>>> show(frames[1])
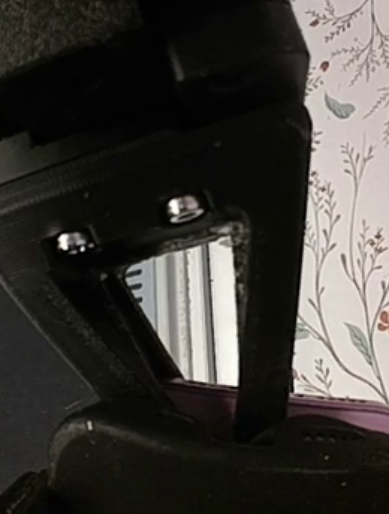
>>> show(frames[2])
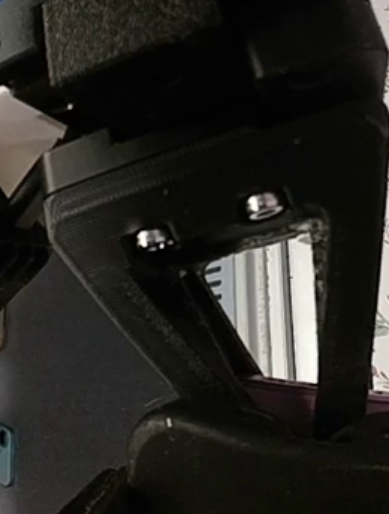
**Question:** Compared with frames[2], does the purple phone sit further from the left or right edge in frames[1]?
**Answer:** Right

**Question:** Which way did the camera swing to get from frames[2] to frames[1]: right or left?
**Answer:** Right

